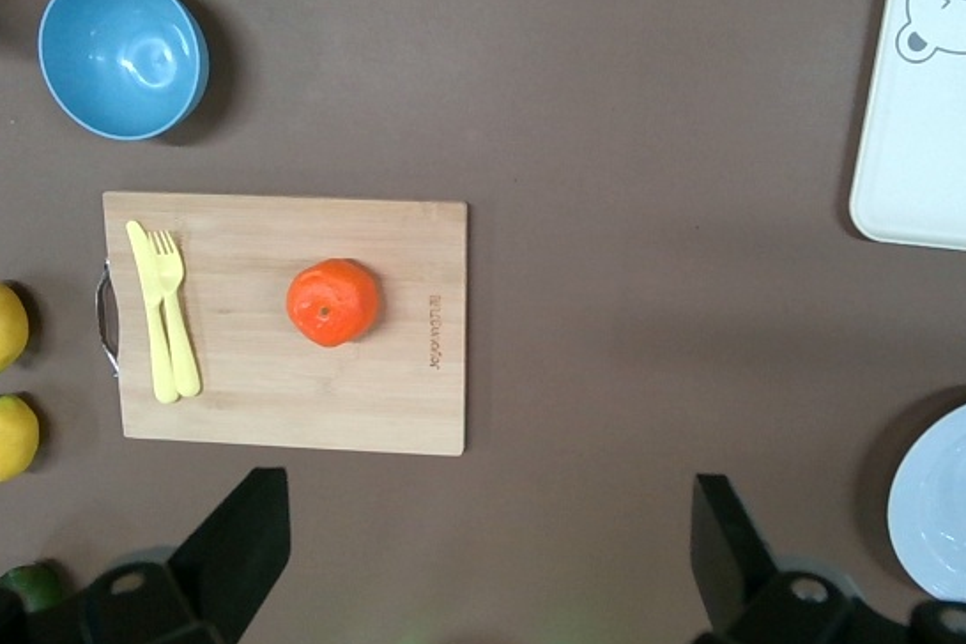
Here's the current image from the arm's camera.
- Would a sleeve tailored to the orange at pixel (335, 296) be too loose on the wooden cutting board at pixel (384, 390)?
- No
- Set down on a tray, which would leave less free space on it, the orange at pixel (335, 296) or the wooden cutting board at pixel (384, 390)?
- The wooden cutting board
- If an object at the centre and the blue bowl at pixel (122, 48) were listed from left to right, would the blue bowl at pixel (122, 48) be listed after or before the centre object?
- Before
